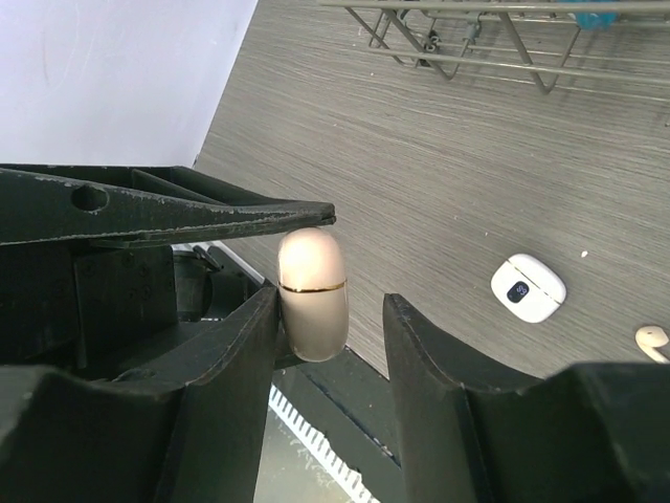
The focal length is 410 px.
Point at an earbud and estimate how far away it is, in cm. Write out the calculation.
Position in the image: (312, 277)
Edge pixels: (308, 229), (318, 360)
Size in pixels = √((318 − 308)² + (360 − 229)²) = 131 px
Physical size ≈ 4.5 cm
Distance = focal length × physical size ÷ size in pixels = 410 × 4.5 ÷ 131 = 14.1 cm
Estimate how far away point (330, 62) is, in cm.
52.5
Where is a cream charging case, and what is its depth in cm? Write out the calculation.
Position in the image: (527, 287)
Edge pixels: (503, 263), (552, 312)
Size in pixels = √((552 − 503)² + (312 − 263)²) = 69 px
Physical size ≈ 5.2 cm
Distance = focal length × physical size ÷ size in pixels = 410 × 5.2 ÷ 69 = 30.9 cm
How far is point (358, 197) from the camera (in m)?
0.468
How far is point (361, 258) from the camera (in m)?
0.454
